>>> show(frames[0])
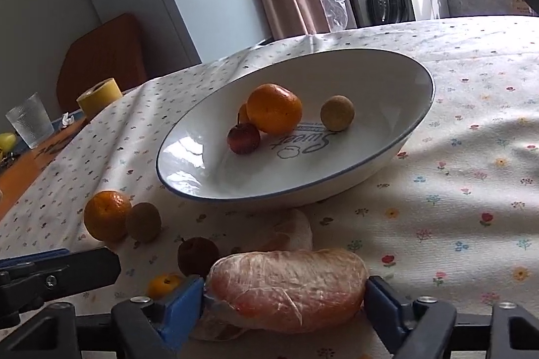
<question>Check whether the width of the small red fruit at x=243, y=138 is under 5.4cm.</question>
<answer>Yes.</answer>
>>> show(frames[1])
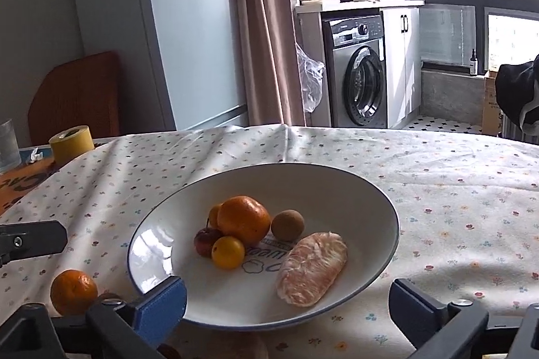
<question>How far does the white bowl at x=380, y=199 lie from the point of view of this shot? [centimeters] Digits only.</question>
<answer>29.1</answer>
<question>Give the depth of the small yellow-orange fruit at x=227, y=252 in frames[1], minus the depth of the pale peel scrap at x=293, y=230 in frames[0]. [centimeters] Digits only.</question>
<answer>8.9</answer>
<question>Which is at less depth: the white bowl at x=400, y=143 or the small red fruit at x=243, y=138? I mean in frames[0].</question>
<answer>white bowl</answer>
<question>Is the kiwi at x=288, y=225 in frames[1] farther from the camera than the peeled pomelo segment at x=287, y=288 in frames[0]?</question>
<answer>Yes.</answer>
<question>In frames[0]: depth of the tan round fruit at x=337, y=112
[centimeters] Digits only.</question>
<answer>26.3</answer>
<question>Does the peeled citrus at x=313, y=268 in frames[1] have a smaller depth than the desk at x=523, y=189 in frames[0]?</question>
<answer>No.</answer>
